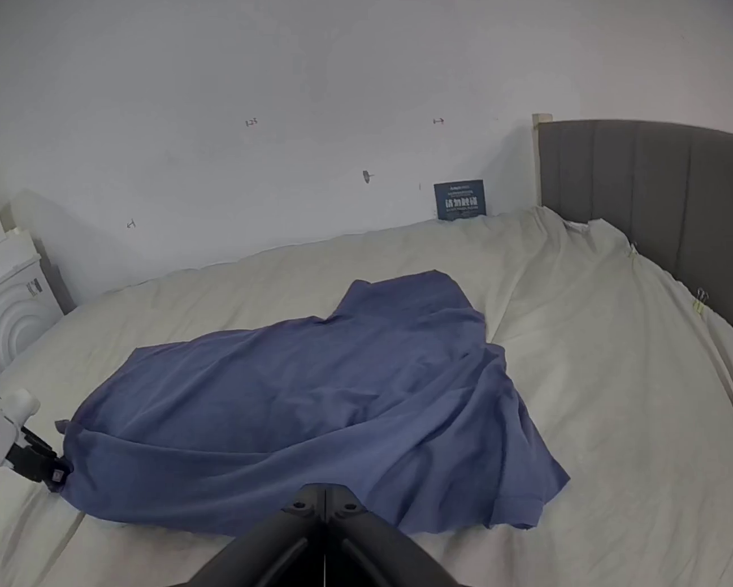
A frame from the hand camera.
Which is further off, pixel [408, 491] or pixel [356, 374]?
Ranking pixel [408, 491] and pixel [356, 374] by depth, the farther comes out as pixel [356, 374].
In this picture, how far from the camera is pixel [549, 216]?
The image puts pixel [549, 216] at a depth of 0.791m.
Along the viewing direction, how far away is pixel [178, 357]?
Seen from the camera, pixel [178, 357] lies at a depth of 0.468m.
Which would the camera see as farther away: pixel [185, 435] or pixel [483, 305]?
Ranking pixel [185, 435] and pixel [483, 305] by depth, the farther comes out as pixel [483, 305].
